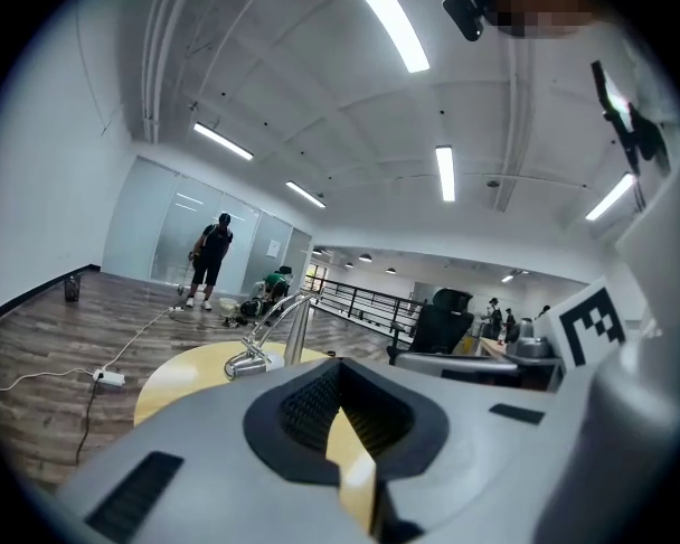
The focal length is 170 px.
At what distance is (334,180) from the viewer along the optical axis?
14.535 ft

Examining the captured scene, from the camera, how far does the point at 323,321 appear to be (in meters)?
3.943

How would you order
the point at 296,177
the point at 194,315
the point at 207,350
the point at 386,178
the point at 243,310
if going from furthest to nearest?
1. the point at 296,177
2. the point at 386,178
3. the point at 243,310
4. the point at 194,315
5. the point at 207,350

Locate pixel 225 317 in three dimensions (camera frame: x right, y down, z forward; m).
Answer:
(-1.839, 0.727, 2.341)

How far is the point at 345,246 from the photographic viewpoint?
4998 mm

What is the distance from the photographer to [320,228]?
5675 mm

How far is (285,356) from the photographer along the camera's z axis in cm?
33.0

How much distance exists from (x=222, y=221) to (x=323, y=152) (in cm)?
266.7

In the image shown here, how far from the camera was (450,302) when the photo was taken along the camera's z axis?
114.7 cm

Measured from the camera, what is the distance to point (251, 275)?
4.240m

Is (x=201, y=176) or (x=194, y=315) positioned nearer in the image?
(x=194, y=315)

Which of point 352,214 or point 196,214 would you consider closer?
point 196,214

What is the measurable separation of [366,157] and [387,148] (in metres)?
0.508

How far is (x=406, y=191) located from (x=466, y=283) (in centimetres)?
446.4

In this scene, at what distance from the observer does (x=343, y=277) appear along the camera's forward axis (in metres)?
6.205

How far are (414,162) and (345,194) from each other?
8.011ft

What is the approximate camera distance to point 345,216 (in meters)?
5.168

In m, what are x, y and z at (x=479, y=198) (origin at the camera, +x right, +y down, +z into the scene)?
(3.164, -1.675, 3.017)

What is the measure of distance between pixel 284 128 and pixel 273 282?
10.694 feet

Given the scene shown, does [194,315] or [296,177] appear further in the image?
[296,177]

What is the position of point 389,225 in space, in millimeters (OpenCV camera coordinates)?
(1319, -1233, 4282)

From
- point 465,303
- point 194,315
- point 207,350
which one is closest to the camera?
point 207,350

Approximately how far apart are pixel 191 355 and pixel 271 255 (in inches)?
182.16
